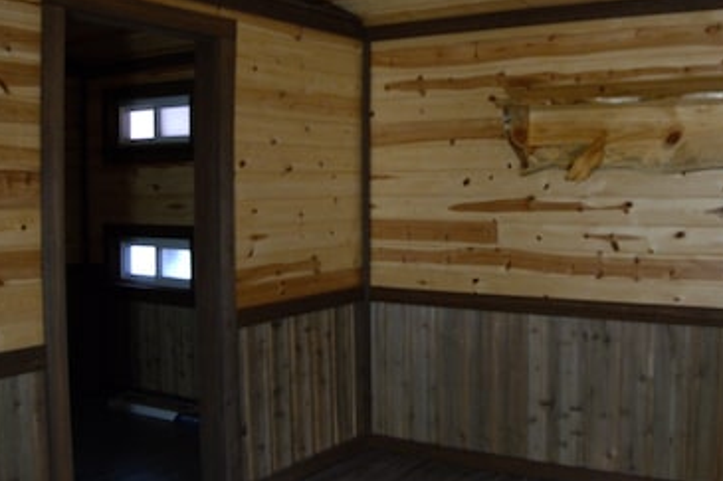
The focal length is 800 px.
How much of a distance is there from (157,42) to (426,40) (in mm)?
1821

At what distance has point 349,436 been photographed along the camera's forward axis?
4.48 metres

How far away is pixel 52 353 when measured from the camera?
9.89ft

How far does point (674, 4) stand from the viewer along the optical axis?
3.52 meters

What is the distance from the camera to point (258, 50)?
12.4 ft

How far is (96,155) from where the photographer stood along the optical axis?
5635 mm

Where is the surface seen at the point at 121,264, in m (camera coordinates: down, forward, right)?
(0.15, 5.64, -1.59)

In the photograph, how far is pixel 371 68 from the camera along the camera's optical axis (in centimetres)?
445

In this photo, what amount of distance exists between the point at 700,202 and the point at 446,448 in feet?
6.20

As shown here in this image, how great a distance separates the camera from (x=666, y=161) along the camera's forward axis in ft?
11.7

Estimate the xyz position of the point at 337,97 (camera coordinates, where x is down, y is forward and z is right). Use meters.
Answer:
(-0.76, 4.28, -0.12)

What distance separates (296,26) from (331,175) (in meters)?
0.79

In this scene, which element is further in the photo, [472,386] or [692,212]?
[472,386]

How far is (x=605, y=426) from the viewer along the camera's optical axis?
152 inches

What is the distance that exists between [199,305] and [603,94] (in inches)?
84.2

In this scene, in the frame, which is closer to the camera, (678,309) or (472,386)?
(678,309)

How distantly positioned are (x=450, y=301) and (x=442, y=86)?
117 centimetres

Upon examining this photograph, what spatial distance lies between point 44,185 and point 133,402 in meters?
2.85

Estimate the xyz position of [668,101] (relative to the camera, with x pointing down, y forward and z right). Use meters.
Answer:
(-0.65, 3.55, 1.43)

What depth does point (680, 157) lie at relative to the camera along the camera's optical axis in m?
3.53
